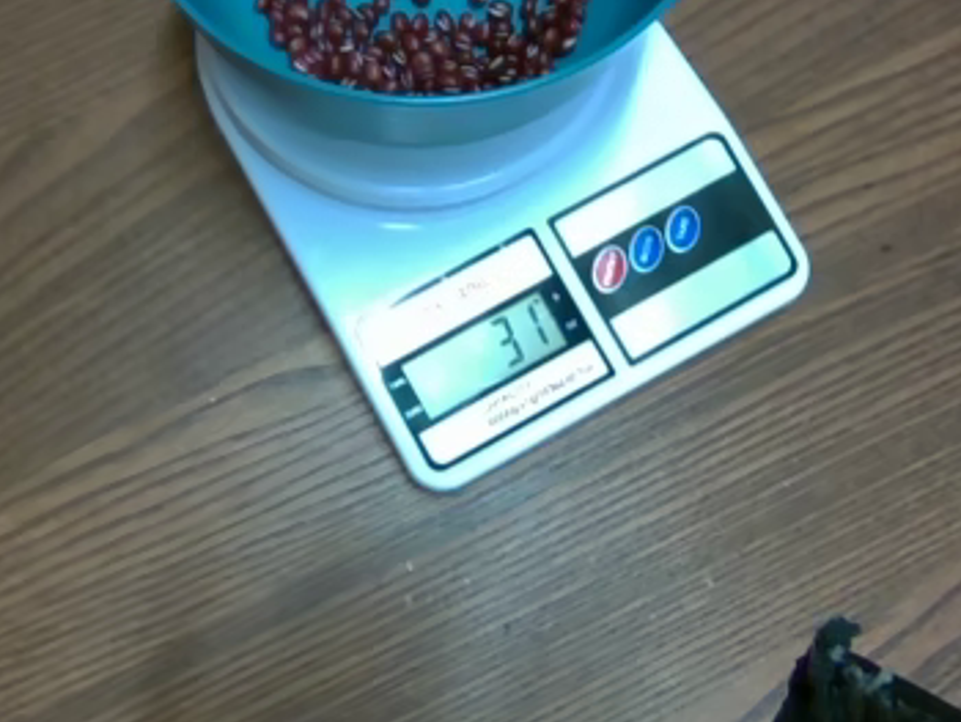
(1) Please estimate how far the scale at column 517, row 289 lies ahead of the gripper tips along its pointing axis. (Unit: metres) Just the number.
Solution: 0.205
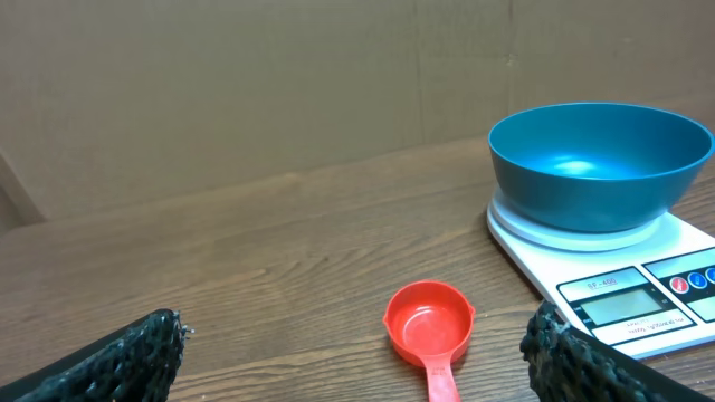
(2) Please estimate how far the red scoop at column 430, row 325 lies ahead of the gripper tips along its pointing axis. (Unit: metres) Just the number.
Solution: 0.143
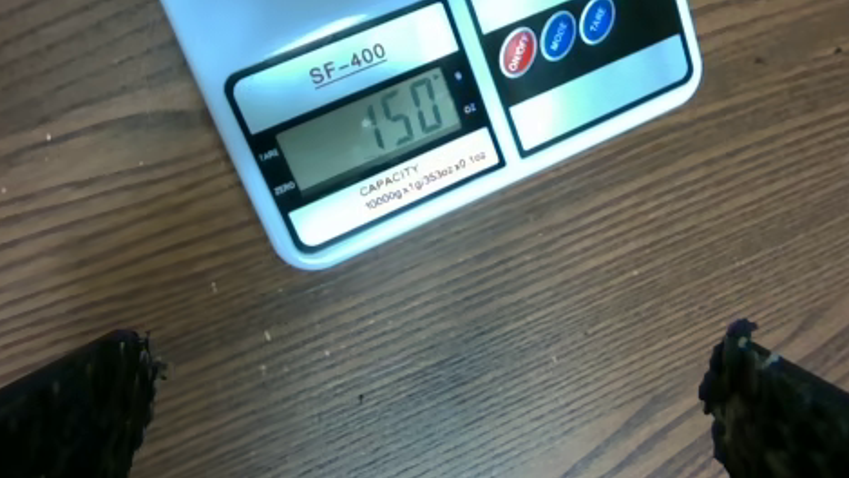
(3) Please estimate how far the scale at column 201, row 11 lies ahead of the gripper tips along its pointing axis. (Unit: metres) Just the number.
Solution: 0.089
